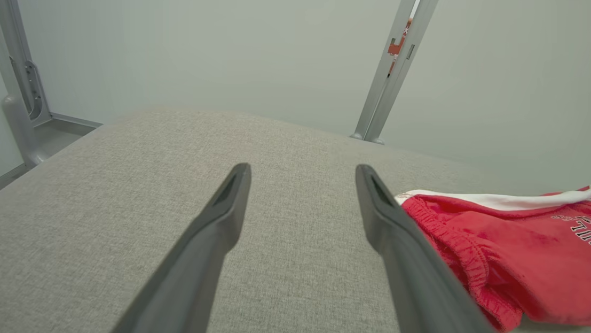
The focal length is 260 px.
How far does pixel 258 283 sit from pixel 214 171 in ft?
0.452

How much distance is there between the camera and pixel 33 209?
0.717 feet

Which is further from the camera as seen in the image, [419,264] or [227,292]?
[227,292]

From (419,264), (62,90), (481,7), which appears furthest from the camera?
(62,90)

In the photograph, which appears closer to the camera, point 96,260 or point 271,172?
point 96,260

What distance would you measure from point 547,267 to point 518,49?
0.606 m

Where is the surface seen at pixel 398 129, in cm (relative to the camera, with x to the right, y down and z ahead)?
(28.9, -10.4, 72.9)

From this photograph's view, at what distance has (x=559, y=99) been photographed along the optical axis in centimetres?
62.9

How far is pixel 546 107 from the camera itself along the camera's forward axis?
64.4 cm

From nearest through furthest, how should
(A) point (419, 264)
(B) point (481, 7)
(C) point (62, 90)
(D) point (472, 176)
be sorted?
(A) point (419, 264)
(D) point (472, 176)
(B) point (481, 7)
(C) point (62, 90)

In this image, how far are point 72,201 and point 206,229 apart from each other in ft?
0.774

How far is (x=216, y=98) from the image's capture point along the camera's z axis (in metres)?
0.739

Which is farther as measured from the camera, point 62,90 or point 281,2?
point 62,90

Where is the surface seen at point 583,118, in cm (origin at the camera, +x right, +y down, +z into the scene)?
(75.8, -12.4, 64.6)

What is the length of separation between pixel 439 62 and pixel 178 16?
2.157 ft

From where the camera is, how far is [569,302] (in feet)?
0.623

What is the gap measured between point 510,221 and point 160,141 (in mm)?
401

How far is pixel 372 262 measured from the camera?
0.751ft

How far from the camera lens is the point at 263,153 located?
332 millimetres

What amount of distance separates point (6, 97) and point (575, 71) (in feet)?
4.315

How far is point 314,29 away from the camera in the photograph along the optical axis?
615 millimetres

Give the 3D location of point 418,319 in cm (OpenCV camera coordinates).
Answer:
(2.8, 3.5, 6.0)

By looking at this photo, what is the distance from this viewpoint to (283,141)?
0.373 meters
